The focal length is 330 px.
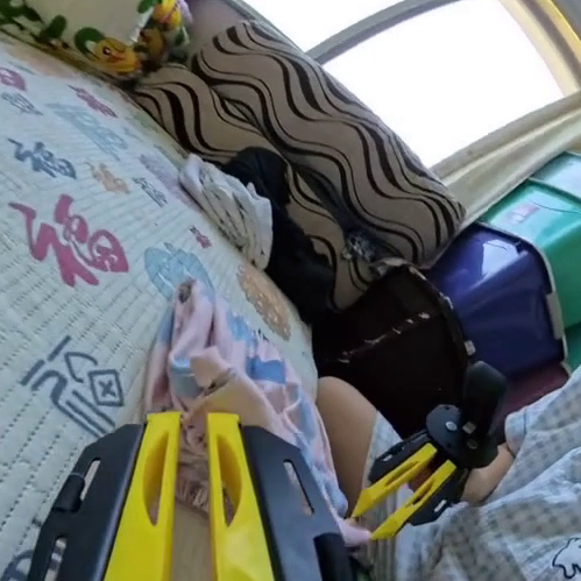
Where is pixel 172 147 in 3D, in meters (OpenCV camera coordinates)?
(-0.271, -0.386, 0.805)

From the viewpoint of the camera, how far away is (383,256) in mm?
1101

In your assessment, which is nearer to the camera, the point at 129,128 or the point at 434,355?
the point at 129,128

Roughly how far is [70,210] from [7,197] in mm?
64

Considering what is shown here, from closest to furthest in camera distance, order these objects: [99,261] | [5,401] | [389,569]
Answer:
[5,401] < [99,261] < [389,569]

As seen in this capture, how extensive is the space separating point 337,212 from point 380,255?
0.194 metres

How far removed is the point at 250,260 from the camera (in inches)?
26.81

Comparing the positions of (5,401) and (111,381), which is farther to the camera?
(111,381)

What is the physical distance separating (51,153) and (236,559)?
41.6 centimetres

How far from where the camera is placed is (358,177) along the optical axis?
3.276ft

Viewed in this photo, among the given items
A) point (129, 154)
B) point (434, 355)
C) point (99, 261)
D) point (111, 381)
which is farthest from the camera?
point (434, 355)

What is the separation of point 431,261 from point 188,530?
1.092m

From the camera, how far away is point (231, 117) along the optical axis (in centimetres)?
92.8

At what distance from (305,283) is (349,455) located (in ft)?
1.248

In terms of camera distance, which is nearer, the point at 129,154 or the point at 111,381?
the point at 111,381

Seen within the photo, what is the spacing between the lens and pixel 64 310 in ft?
0.631

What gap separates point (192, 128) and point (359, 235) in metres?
0.584

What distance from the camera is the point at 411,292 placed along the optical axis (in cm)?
92.1

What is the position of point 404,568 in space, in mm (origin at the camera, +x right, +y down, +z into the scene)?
(197, 365, 349)

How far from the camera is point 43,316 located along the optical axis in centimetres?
17.4

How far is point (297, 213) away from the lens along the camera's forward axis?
3.251 feet

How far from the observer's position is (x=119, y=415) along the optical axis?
178 millimetres

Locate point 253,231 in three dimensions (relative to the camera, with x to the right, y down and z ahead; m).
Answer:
(-0.068, -0.116, 0.649)
